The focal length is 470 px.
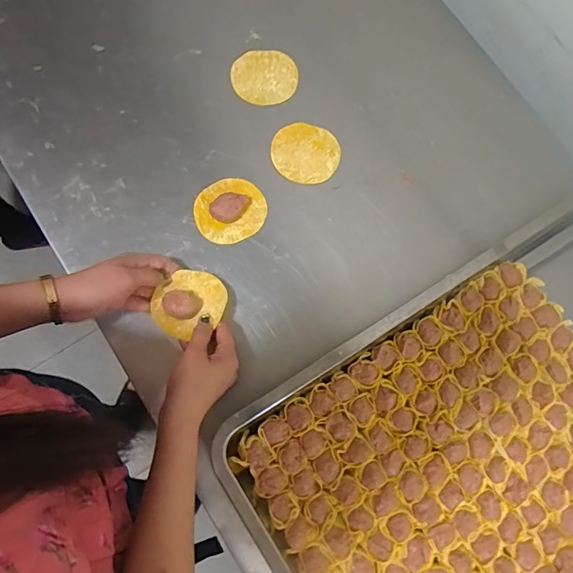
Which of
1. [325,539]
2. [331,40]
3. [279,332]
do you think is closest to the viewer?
[325,539]

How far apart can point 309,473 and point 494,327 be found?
25.3 centimetres

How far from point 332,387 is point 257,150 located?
0.30 m

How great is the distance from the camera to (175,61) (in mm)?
599

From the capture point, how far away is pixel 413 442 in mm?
487

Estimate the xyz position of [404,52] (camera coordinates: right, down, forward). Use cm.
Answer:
(15.9, -31.3, 63.0)

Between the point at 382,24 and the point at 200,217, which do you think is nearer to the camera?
the point at 200,217

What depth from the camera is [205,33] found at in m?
0.62

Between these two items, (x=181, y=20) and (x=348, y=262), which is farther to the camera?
(x=181, y=20)

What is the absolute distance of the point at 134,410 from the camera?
3.689 feet

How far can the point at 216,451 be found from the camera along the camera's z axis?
459 millimetres

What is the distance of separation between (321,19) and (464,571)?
0.67 meters

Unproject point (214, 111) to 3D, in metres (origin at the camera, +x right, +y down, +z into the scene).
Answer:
(-0.091, -0.222, 0.598)

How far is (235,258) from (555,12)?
0.54 metres

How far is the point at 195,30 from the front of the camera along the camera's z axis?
2.022ft

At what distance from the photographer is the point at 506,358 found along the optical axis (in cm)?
50.9

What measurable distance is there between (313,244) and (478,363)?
22.6 cm

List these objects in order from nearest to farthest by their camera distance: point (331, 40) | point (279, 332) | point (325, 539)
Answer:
point (325, 539) → point (279, 332) → point (331, 40)

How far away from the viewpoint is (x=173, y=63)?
1.958ft

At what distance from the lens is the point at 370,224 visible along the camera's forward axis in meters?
0.57

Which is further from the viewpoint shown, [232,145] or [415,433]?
[232,145]

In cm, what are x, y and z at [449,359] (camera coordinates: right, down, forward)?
(17.5, 7.8, 50.7)

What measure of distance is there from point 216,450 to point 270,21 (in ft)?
1.77
